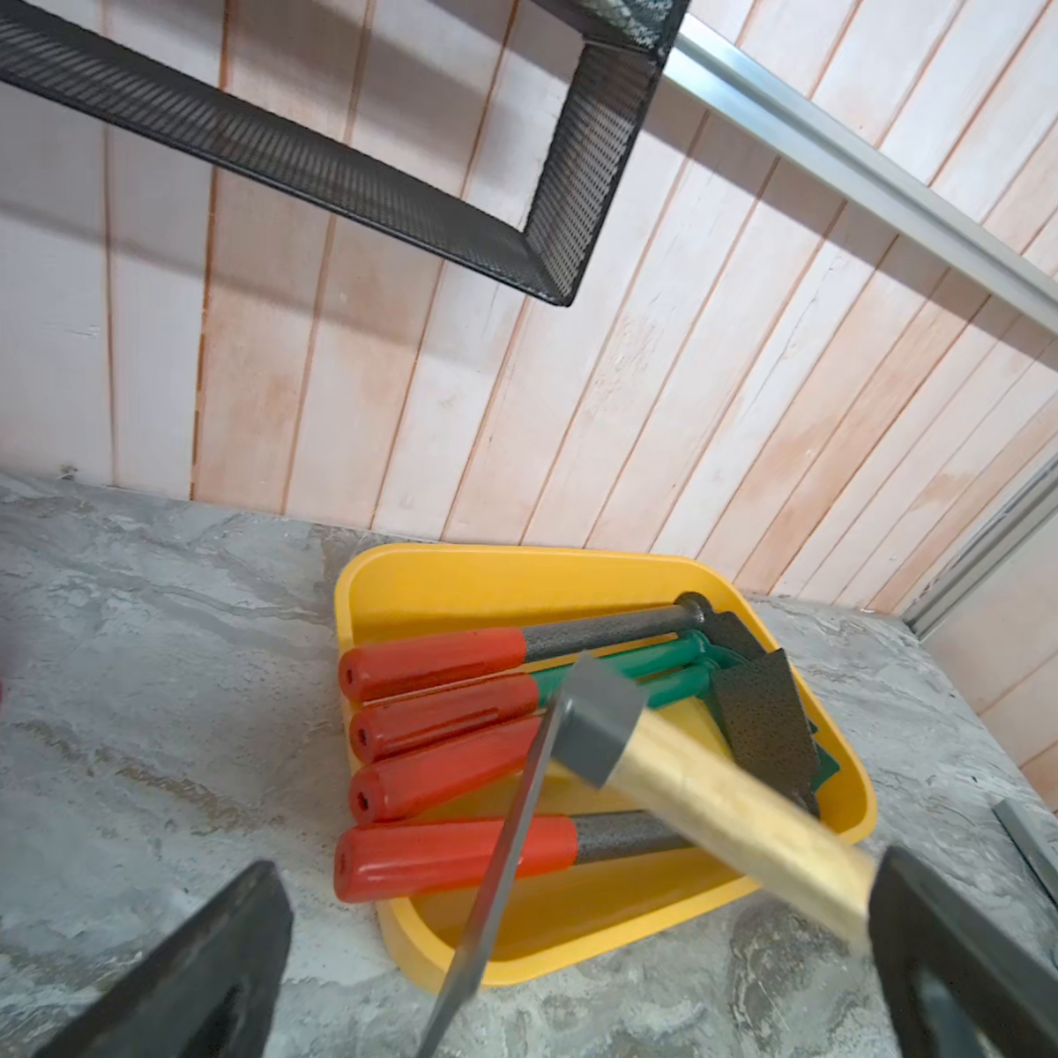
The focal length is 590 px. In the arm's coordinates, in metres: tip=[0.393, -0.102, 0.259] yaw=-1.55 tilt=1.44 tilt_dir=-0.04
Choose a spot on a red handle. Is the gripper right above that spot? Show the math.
Red handle: at (384, 670)
Going straight down, the gripper lands: below the image
Offset right in the image ≈ -0.041 m
Offset up in the image ≈ 0.155 m
Image right, in the arm's axes = (cos(yaw), sin(yaw)) = (cos(-1.55), sin(-1.55)) = (0.021, -1.000)
Image up, in the arm's axes = (-sin(yaw), cos(yaw)) = (1.000, 0.021)
Move = offset right * image right + offset up * image up = -0.041 * (0.021, -1.000) + 0.155 * (1.000, 0.021) = (0.154, 0.044) m
Goal = tip + move = (0.393, -0.102) + (0.154, 0.044) = (0.547, -0.058) m
Length of the move = sqrt(0.154^2 + 0.044^2) = 0.160 m
Lined up (within 0.02 m)? 0.160 >= 0.02, so no
